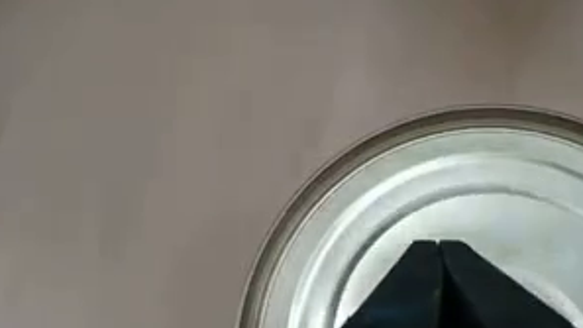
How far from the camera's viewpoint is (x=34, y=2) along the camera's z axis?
0.555ft

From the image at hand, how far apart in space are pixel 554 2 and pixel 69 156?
0.376 feet

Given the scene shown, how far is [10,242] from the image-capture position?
5.78 inches

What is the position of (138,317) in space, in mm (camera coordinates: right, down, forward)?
(-30, 31, 134)

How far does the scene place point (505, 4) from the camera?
0.14 m

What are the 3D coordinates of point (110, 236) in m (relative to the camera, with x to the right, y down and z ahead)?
(-0.038, 0.016, 0.142)

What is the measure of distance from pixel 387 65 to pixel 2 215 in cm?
9.2

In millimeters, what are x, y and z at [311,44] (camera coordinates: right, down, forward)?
(5, -27, 147)

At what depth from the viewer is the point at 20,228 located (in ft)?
0.48

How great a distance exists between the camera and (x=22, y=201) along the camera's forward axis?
150 millimetres

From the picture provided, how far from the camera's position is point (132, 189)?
144mm

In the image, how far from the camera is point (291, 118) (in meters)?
0.14

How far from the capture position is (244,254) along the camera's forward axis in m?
0.13

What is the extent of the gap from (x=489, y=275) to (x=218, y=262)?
6.3cm

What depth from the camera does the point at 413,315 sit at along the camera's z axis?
75 mm

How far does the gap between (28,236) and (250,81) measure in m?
0.06
